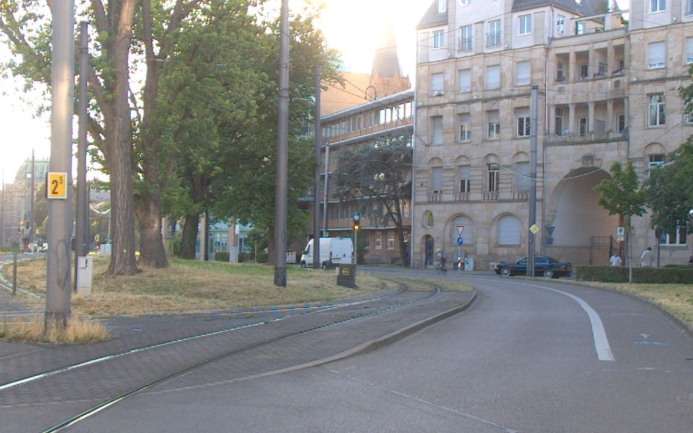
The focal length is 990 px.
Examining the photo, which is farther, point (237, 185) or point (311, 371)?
point (237, 185)

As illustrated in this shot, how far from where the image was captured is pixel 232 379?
11845mm

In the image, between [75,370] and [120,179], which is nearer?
[75,370]

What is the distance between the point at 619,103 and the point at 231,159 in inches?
1326

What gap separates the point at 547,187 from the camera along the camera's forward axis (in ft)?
253

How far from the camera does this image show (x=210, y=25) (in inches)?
1317

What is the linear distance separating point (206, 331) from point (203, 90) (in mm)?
16916

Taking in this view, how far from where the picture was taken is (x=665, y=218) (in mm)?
51181

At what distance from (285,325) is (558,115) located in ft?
201

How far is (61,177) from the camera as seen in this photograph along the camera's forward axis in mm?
15762

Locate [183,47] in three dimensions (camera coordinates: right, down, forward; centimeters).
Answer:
(-584, -579, 3558)

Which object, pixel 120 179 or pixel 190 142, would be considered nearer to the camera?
pixel 120 179

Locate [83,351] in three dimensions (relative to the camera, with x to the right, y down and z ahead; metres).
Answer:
(-3.95, 1.94, 14.87)

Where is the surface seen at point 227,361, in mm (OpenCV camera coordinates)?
(-1694, 1967, 13974)

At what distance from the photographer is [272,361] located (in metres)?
14.0

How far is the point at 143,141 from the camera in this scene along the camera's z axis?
34664mm

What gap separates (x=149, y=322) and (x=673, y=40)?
57.9 meters

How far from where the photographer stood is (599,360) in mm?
15818

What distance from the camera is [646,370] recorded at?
47.5 ft

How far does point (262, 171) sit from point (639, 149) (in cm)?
2975

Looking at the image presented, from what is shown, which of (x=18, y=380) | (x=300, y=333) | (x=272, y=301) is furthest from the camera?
(x=272, y=301)

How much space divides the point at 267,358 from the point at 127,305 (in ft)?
31.2

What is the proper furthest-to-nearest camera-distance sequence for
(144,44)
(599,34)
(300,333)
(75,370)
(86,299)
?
1. (599,34)
2. (144,44)
3. (86,299)
4. (300,333)
5. (75,370)
